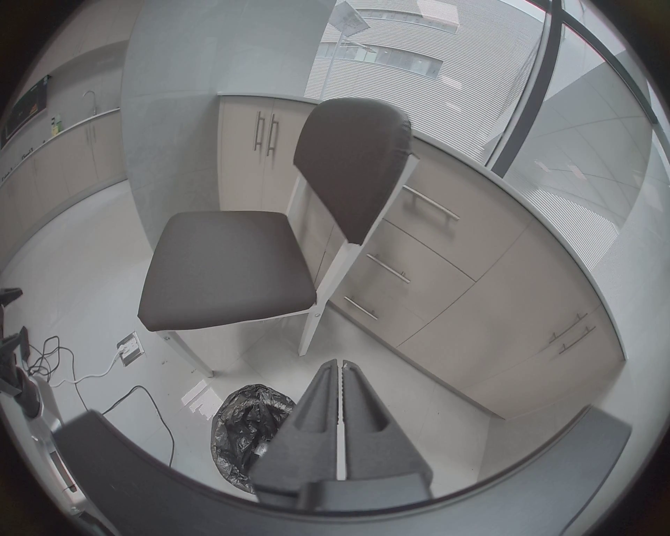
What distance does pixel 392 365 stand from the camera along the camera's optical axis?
0.772 metres

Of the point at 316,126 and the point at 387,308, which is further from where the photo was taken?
the point at 387,308

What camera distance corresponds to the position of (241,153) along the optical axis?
644 millimetres

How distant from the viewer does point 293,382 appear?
2.002ft

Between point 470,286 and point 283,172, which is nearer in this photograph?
point 470,286

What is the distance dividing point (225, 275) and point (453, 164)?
548 millimetres

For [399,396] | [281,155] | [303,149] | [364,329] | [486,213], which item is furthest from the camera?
[364,329]

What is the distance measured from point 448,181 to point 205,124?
1030mm

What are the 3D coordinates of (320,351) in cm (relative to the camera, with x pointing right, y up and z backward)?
(-6.8, -35.8, -73.4)

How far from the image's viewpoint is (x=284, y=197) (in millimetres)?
647

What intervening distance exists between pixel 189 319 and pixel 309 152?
42.9 centimetres

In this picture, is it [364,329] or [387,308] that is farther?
[364,329]

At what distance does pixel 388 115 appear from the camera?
0.189 m

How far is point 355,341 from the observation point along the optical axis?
2.669 ft

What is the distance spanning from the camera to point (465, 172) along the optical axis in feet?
1.041

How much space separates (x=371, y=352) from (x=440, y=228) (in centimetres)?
63.3

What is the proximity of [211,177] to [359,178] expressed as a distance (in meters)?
0.984

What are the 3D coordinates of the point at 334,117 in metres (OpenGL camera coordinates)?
(-0.004, 0.289, -0.284)

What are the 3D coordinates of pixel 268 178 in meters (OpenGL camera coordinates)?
(-0.267, 0.353, -0.641)

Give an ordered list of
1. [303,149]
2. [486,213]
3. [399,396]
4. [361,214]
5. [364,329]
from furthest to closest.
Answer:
[364,329]
[399,396]
[303,149]
[486,213]
[361,214]

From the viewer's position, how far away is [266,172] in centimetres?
63.3

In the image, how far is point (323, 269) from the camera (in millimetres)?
722

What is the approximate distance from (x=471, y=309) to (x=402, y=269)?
246mm
